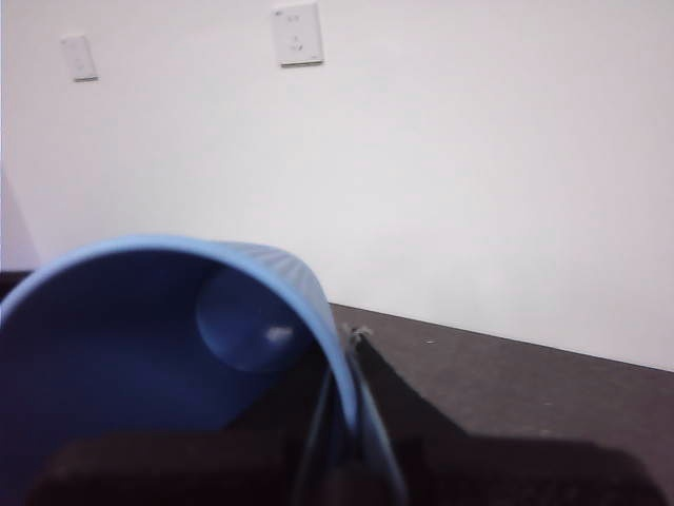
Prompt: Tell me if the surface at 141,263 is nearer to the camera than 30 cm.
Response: Yes.

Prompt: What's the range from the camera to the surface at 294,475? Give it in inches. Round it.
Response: 3

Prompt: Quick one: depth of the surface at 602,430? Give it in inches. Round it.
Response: 25

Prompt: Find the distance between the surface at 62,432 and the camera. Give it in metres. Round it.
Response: 0.13

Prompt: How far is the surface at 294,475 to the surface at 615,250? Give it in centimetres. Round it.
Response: 74

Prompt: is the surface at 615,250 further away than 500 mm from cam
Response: Yes.

